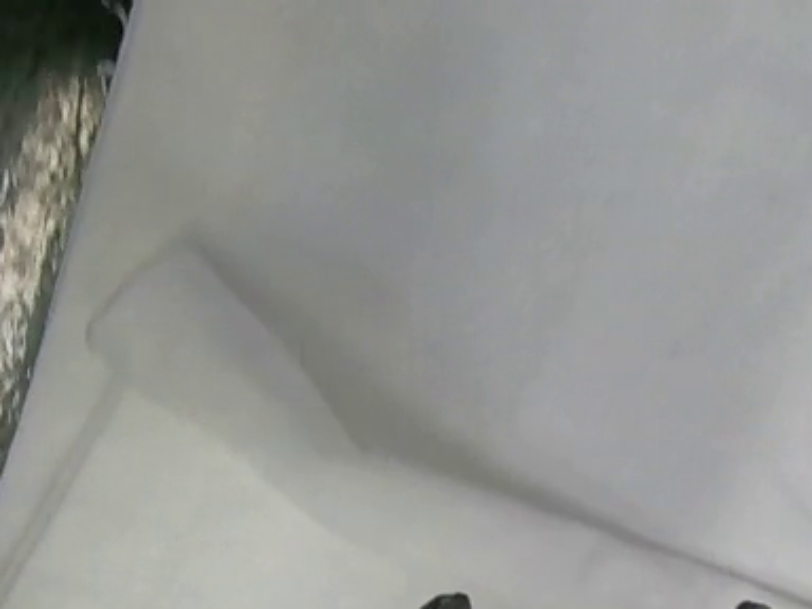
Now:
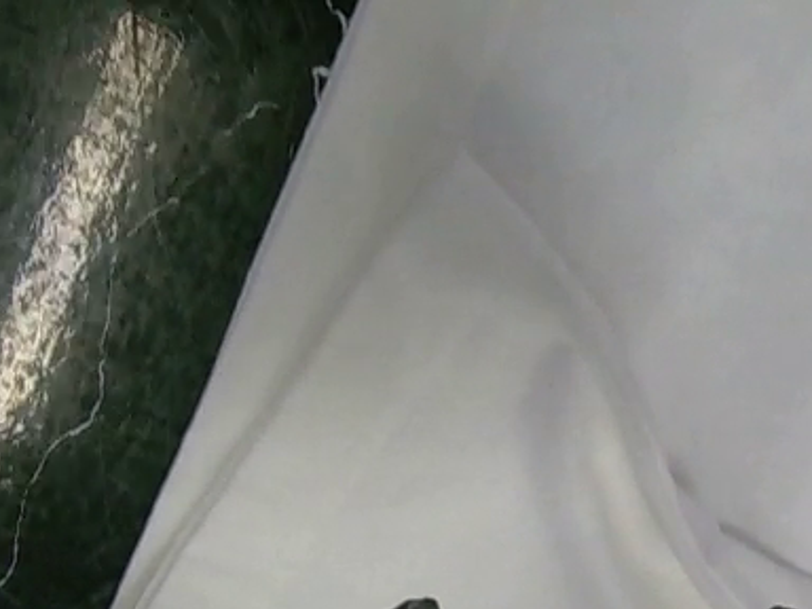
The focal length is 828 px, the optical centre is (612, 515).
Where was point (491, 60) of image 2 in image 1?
[282, 51]
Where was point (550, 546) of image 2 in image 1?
[416, 541]
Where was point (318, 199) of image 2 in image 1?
[118, 200]
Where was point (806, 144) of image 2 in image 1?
[623, 118]
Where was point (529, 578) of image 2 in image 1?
[399, 575]
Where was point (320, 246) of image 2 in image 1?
[127, 247]
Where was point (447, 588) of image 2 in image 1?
[312, 591]
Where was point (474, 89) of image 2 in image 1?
[269, 81]
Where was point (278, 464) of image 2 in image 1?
[114, 473]
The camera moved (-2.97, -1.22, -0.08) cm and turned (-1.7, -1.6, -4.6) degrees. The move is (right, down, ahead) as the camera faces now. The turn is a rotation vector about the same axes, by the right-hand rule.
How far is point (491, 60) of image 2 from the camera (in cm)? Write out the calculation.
In image 1: (282, 51)
Lens distortion: small
Corrected for the turn = (282, 51) rotated by (1.7, 1.6, 4.6) degrees = (342, -1)
Parallax in x = 342 - 491 = -149 px
Pixels from centre = 342 - 612 = -270 px
Depth = (focal length × move right - pixels from centre × move ahead) / parallax = (828 × (-2.97) - (-270) × (-0.08)) / (-149) = (-2459.16 - 21.6) / (-149) = -2480.76 / (-149) = 16.6 cm
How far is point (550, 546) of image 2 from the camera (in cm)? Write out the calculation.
In image 1: (416, 541)
Lens distortion: small
Corrected for the turn = (416, 541) rotated by (1.7, 1.6, 4.6) degrees = (440, 502)
Parallax in x = 440 - 550 = -110 px
Pixels from centre = 440 - 612 = -172 px
Depth = (focal length × move right - pixels from centre × move ahead) / parallax = (828 × (-2.97) - (-172) × (-0.08)) / (-110) = (-2459.16 - 13.76) / (-110) = -2472.92 / (-110) = 22.5 cm
